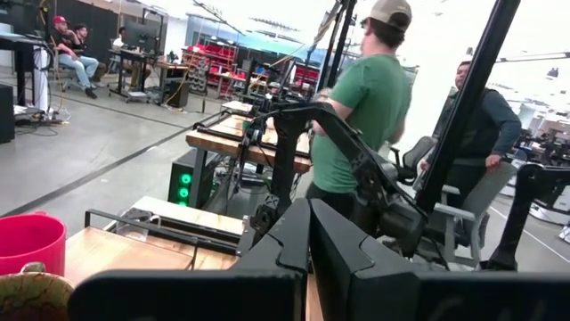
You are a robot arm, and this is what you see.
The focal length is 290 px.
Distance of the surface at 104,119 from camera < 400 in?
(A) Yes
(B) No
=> A
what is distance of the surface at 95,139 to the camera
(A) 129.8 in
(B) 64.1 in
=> A
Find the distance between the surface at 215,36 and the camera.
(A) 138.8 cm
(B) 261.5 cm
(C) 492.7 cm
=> C
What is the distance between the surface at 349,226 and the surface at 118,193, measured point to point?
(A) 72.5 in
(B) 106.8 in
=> B
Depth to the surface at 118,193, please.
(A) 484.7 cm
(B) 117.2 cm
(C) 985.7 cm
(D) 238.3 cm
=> D
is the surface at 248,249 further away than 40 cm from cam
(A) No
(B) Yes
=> B
